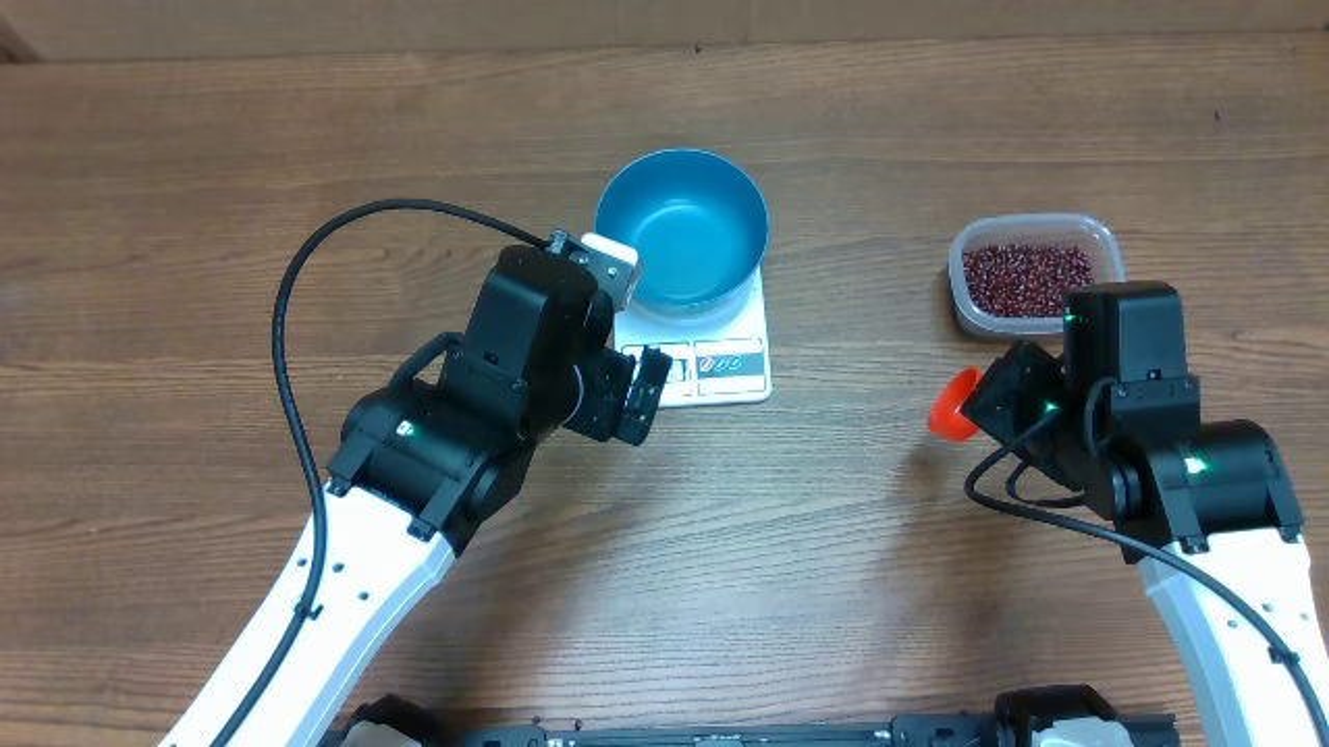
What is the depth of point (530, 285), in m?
0.491
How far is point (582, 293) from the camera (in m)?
0.514
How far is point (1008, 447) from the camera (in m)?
0.658
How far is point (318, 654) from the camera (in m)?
0.423
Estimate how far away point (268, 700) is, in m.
0.412
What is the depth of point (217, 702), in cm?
41.2
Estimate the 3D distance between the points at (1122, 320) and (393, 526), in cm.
39.6
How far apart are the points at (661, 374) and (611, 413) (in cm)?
4.4
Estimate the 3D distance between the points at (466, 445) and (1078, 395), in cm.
38.3
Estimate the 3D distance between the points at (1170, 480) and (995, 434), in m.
0.183
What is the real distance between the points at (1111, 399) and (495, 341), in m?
0.338
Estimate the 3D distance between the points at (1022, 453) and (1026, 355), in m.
0.068
